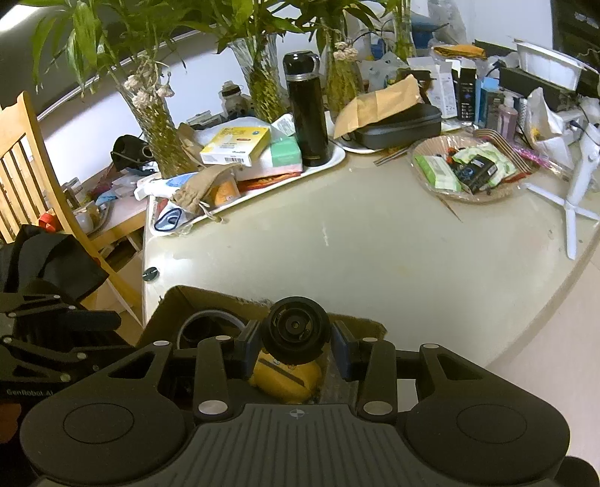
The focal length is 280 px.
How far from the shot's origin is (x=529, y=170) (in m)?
0.41

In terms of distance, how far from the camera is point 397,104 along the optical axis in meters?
0.46

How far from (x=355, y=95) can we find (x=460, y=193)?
0.42 m

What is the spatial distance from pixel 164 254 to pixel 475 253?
51.4 cm

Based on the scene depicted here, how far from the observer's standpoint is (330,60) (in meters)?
0.59

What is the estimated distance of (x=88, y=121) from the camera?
0.80 metres

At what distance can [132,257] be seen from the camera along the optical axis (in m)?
0.87

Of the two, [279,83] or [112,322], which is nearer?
[112,322]

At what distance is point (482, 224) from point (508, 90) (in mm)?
492

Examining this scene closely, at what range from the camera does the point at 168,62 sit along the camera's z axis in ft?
2.63

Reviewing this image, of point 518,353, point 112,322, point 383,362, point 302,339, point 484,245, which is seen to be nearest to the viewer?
point 383,362

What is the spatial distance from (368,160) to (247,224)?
0.29 m

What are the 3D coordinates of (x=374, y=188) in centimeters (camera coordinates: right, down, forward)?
(14.0, -13.1, 48.8)

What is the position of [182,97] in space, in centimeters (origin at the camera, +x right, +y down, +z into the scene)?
(-45.0, -64.5, 90.9)

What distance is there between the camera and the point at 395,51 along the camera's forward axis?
630 mm

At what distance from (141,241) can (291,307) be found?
0.93 meters

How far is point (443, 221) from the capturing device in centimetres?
40.1

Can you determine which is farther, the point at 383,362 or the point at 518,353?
the point at 518,353

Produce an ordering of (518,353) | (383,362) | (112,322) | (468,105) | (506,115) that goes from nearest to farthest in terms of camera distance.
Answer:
1. (383,362)
2. (112,322)
3. (518,353)
4. (506,115)
5. (468,105)

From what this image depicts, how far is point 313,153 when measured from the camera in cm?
54.4

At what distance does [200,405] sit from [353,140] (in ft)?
2.08

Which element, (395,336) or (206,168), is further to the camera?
(206,168)

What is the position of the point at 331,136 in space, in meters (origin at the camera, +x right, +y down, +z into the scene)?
(0.083, -0.300, 0.629)
